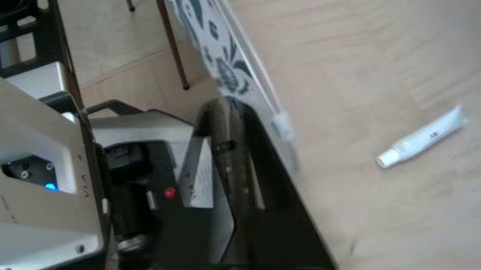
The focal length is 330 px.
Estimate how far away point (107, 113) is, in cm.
93.3
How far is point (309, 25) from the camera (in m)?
0.276
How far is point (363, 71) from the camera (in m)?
0.252
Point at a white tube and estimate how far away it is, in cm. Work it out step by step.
Location: (413, 143)
Endpoints: (378, 164), (463, 114)
Span in the image = √((463 − 378)² + (164 − 114)²) = 99 px
Actual span ≈ 6.7 cm
Distance = focal length × actual span / span in the image = 330 × 6.7 / 99 = 22.3 cm
